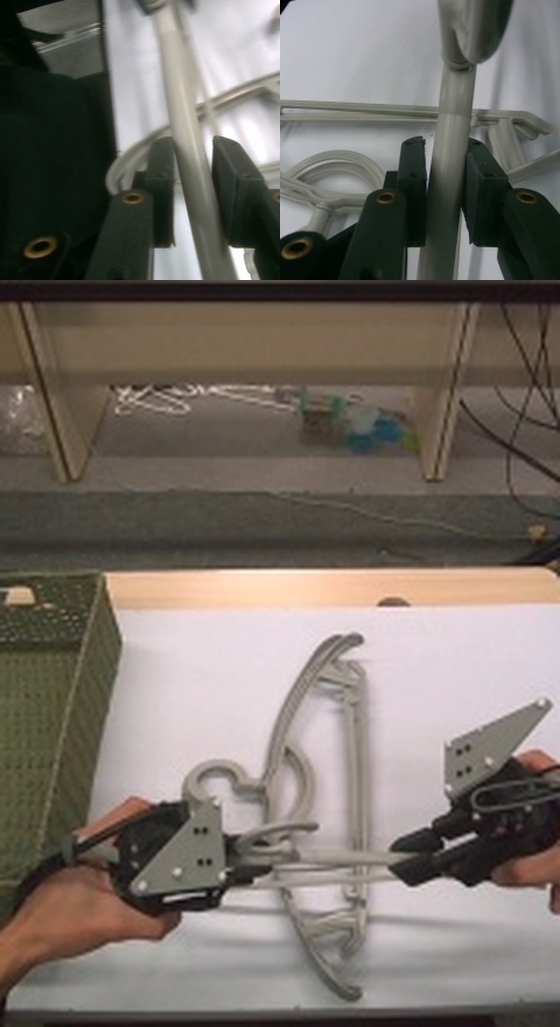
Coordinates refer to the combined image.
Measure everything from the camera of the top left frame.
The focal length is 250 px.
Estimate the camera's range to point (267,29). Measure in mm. Approx. 276mm
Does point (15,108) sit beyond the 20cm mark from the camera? Yep
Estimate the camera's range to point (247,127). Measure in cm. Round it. Approx. 23cm
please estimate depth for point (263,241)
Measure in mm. Approx. 66mm
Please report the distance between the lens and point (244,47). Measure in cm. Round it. Approx. 28cm
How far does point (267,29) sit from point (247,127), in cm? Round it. Approx. 13cm
